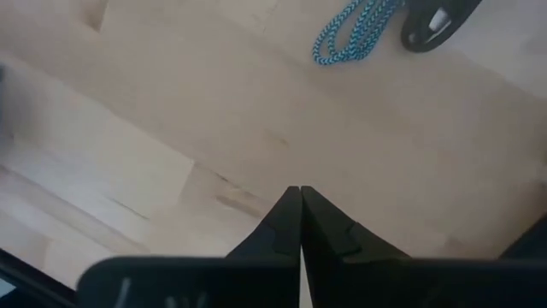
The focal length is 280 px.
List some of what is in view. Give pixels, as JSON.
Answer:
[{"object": "teal braided cord", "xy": [355, 33]}]

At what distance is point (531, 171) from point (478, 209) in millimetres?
35

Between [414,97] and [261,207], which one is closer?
[414,97]

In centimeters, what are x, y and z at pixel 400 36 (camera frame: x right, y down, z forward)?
(6.9, -6.4, 15.0)

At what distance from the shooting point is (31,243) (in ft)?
0.840

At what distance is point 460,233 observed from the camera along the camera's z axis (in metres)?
0.182

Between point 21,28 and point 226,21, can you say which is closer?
point 226,21

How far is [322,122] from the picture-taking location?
176 millimetres

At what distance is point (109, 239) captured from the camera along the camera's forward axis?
0.779 ft

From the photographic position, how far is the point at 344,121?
0.173m

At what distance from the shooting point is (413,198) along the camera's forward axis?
0.180 meters

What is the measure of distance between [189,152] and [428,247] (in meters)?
0.178

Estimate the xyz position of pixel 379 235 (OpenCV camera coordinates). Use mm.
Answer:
(74, 56, 192)

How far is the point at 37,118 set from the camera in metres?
0.213

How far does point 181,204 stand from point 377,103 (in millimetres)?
156

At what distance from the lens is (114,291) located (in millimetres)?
36

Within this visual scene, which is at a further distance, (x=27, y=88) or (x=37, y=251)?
(x=37, y=251)
